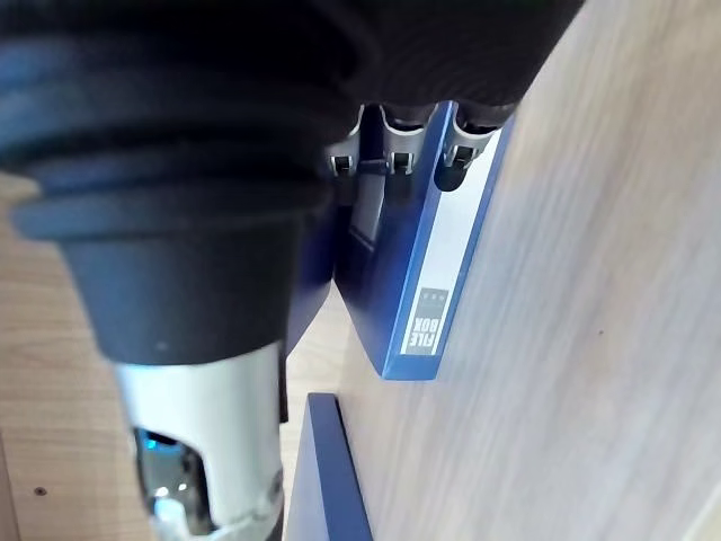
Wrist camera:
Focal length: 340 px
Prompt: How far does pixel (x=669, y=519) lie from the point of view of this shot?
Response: I'd estimate 10.1 cm.

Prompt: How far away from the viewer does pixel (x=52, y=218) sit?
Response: Around 4.5 cm.

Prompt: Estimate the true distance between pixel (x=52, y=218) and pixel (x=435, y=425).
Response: Roughly 22.7 cm.

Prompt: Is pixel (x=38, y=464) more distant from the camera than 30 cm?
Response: yes

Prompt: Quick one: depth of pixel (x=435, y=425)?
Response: Roughly 22.3 cm.

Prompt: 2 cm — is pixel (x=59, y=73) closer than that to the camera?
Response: no

